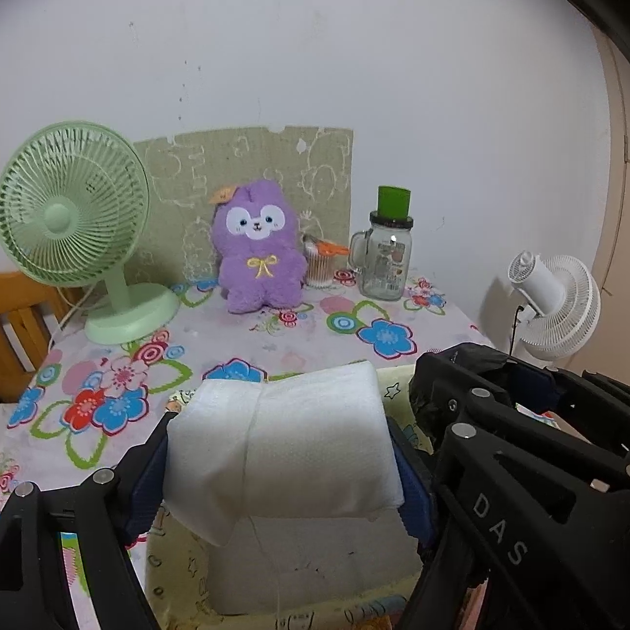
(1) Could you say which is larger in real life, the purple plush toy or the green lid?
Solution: the purple plush toy
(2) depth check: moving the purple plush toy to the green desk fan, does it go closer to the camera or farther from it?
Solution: closer
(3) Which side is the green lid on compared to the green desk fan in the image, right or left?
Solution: right
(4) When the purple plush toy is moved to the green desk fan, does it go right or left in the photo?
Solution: left
